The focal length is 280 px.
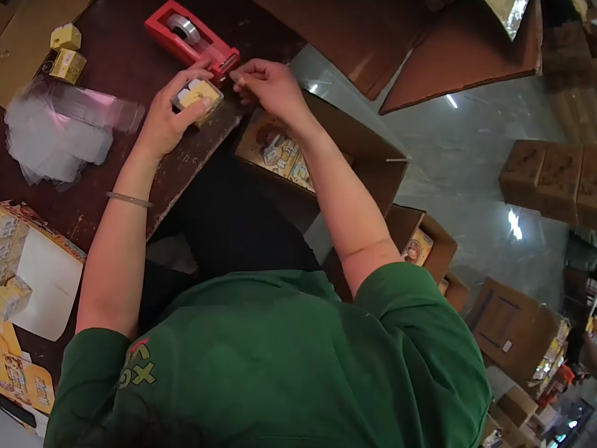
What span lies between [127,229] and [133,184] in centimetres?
5.8

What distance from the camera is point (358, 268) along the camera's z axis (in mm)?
397

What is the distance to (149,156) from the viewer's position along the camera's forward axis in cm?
30.0

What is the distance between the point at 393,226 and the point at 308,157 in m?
0.576

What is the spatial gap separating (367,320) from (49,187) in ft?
1.666

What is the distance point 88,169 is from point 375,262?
46.0cm

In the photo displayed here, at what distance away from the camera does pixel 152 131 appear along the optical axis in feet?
0.958

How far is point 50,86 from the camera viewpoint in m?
0.284

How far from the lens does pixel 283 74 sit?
0.341 m

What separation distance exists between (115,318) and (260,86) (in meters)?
0.355

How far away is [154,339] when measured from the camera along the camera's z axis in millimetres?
230

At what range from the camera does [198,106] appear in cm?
29.7

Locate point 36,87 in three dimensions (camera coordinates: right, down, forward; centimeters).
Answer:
(-42.3, -23.9, 27.0)

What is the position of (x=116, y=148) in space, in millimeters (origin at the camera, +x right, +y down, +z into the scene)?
(-275, -120, 352)

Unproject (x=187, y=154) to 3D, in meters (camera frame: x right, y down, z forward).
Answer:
(-0.167, -0.107, 0.392)

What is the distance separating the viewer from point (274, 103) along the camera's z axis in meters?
0.344

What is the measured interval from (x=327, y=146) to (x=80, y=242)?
0.424m

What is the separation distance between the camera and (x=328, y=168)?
0.364m
